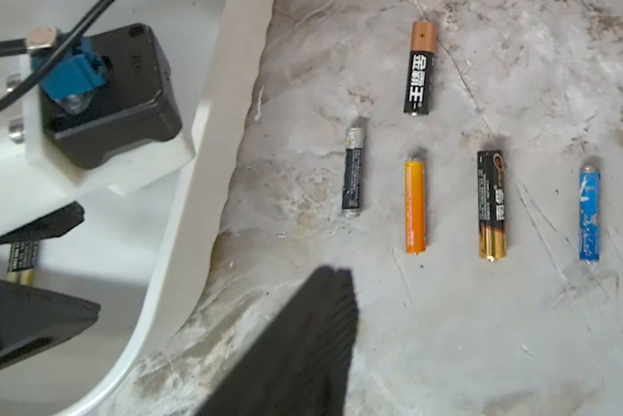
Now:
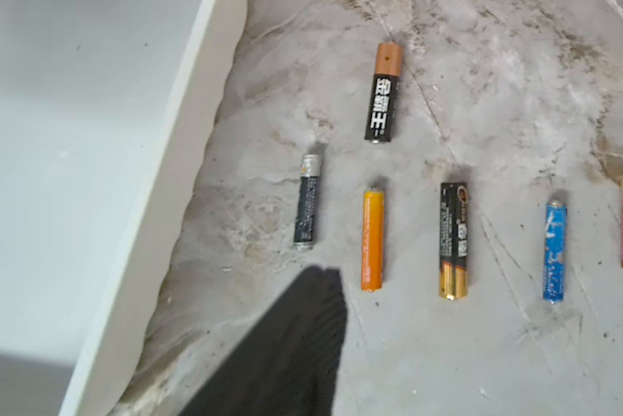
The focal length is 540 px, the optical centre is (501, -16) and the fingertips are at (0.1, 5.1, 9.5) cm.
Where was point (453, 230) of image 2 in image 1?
[490, 196]
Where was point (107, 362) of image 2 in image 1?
[167, 316]
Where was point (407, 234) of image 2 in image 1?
[448, 200]
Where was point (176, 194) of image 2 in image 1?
[221, 165]
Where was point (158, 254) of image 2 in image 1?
[206, 221]
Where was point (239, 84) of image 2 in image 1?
[285, 65]
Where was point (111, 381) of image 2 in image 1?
[176, 333]
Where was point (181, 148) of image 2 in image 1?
[222, 114]
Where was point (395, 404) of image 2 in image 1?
[442, 359]
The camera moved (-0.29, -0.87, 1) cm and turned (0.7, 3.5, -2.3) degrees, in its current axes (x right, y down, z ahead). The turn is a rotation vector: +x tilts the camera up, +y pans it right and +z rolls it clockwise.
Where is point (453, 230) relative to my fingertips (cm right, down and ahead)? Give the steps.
Match in image 1: (490, 196)
Lens distortion: small
Corrected for the turn = (490, 196) rotated by (-0.7, -3.5, 2.3) degrees = (448, 203)
Shift in y = 203 - 230 = -27 px
Pixels from centre = 203 - (-16) = 219 px
Depth = (focal length * move down - pixels from centre * move ahead) / shift = (540 * (-0.87) - 219 * 1) / (-27) = (-469.8 - 219) / (-27) = -688.8 / (-27) = 25.5 cm
Right of the camera: about -2.3 cm
Down from the camera: about 10.8 cm
From the fingertips = (right, down, depth) - fingertips = (-2.3, 10.8, 25.5) - (0.1, 5.1, 9.5) = (-2.4, 5.7, 16.0) cm
Between the fingers? no
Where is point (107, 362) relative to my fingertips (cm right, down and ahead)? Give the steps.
Match in image 1: (167, 316)
Lens distortion: small
Corrected for the turn = (167, 316) rotated by (-0.7, -3.5, 2.3) degrees = (103, 324)
Shift in y = 324 - 362 = -38 px
Pixels from centre = 324 - (-16) = 340 px
Depth = (focal length * move down - pixels from centre * move ahead) / shift = (540 * (-0.87) - 340 * 1) / (-38) = (-469.8 - 340) / (-38) = -809.8 / (-38) = 21.3 cm
Right of the camera: about -15.6 cm
Down from the camera: about 13.9 cm
From the fingertips = (right, down, depth) - fingertips = (-15.6, 13.9, 21.3) - (0.1, 5.1, 9.5) = (-15.7, 8.8, 11.8) cm
Between the fingers? no
